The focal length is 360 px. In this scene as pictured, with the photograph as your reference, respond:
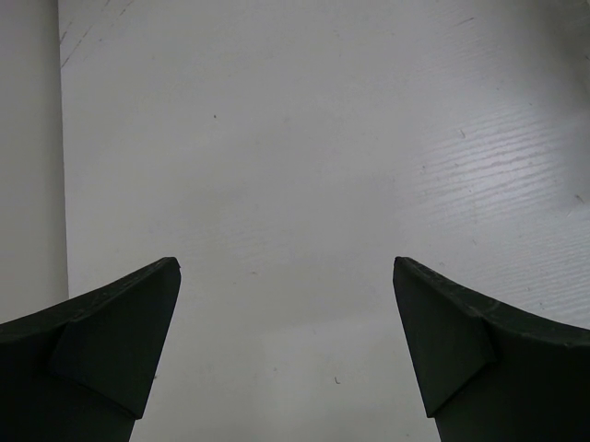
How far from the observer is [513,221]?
0.738 feet

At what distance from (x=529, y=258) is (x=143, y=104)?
349 mm

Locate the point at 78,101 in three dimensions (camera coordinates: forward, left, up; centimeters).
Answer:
(38.2, 23.4, 13.3)

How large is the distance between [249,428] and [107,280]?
181 millimetres

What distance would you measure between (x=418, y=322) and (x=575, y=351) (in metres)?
0.069

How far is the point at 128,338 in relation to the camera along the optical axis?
0.109 m

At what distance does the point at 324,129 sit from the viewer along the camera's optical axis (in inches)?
11.03

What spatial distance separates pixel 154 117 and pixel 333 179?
0.191 m

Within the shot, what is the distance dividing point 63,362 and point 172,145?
0.907 feet

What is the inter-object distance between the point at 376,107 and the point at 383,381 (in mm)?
194

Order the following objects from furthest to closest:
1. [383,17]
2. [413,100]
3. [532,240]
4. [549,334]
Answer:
[383,17]
[413,100]
[532,240]
[549,334]

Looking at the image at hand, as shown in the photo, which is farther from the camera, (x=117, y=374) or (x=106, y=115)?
(x=106, y=115)

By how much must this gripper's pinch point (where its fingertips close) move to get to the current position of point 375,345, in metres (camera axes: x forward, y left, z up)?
(0.089, -0.058, -0.063)

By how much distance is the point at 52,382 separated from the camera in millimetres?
76

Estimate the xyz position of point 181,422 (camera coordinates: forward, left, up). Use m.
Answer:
(0.275, 0.090, -0.151)

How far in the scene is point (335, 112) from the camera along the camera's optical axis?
280 mm

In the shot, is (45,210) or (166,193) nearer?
(166,193)

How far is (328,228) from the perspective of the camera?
264 millimetres

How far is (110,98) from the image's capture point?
1.205 feet

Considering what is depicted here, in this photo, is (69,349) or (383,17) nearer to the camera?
(69,349)

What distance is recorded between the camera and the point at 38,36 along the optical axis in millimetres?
397

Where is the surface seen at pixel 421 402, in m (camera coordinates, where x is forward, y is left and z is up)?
(0.223, -0.077, -0.110)

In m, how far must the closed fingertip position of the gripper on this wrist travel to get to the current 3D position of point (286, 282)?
0.121

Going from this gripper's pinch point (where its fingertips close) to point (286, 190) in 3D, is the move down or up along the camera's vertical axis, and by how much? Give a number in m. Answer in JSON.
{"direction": "up", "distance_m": 0.044}

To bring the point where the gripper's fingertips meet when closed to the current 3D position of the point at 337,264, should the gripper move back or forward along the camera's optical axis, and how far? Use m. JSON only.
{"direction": "forward", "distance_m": 0.108}

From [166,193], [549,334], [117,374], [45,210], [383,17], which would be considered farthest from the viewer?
[45,210]

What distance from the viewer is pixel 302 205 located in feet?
0.901
